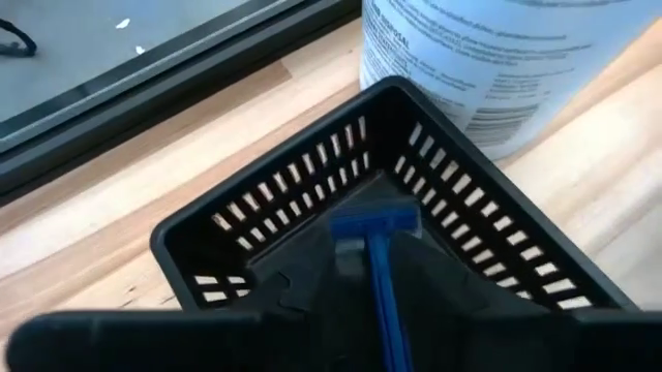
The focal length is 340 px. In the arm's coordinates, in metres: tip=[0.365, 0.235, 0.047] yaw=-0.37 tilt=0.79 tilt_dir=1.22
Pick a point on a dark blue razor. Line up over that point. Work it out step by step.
Dark blue razor: pixel (378, 270)
Going straight down, the gripper lands at: (358, 274)
Offset right in the picture ≈ 0.008 m
Offset up in the picture ≈ 0.000 m
Picture right, in the arm's axes = (cos(yaw), sin(yaw)) = (cos(-0.37), sin(-0.37)) = (0.932, -0.362)
Picture up, in the arm's axes = (-sin(yaw), cos(yaw)) = (0.362, 0.932)
Move = offset right × picture right + offset up × picture up = 0.008 × (0.932, -0.362) + 0.000 × (0.362, 0.932) = (0.007, -0.003) m
Target = tip + move = (0.365, 0.235) + (0.007, -0.003) = (0.372, 0.232) m
Distance to move = √(0.007² + (-0.003)²) = 0.008 m
Lined up to begin with (within 0.02 m)? 0.008 < 0.02, so yes
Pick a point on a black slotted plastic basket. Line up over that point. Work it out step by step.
Black slotted plastic basket: pixel (309, 216)
Going straight down, the gripper lands at: (358, 274)
Offset right in the picture ≈ -0.023 m
Offset up in the picture ≈ 0.027 m
Picture right, in the arm's axes = (cos(yaw), sin(yaw)) = (cos(-0.37), sin(-0.37)) = (0.932, -0.362)
Picture up, in the arm's axes = (-sin(yaw), cos(yaw)) = (0.362, 0.932)
Move = offset right × picture right + offset up × picture up = -0.023 × (0.932, -0.362) + 0.027 × (0.362, 0.932) = (-0.012, 0.033) m
Target = tip + move = (0.365, 0.235) + (-0.012, 0.033) = (0.353, 0.268) m
Distance to move = √((-0.012)² + 0.033²) = 0.035 m
Lined up to begin with (within 0.02 m)? 0.035 ≥ 0.02, so no
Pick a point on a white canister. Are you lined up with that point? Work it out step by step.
White canister: pixel (497, 52)
Going straight down, the gripper lands at: (358, 274)
Offset right in the picture ≈ 0.040 m
Offset up in the picture ≈ 0.052 m
Picture right, in the arm's axes = (cos(yaw), sin(yaw)) = (cos(-0.37), sin(-0.37)) = (0.932, -0.362)
Picture up, in the arm's axes = (-sin(yaw), cos(yaw)) = (0.362, 0.932)
Move = offset right × picture right + offset up × picture up = 0.040 × (0.932, -0.362) + 0.052 × (0.362, 0.932) = (0.056, 0.034) m
Target = tip + move = (0.365, 0.235) + (0.056, 0.034) = (0.421, 0.269) m
Distance to move = √(0.056² + 0.034²) = 0.066 m
Lined up (within 0.02 m)? 0.066 ≥ 0.02, so no
